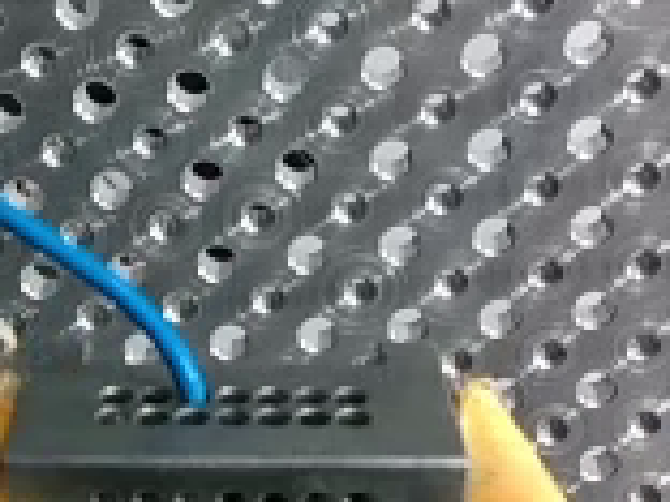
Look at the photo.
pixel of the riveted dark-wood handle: not in view
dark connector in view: yes
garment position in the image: not in frame
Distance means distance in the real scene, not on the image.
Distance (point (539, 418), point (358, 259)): 0.06 metres
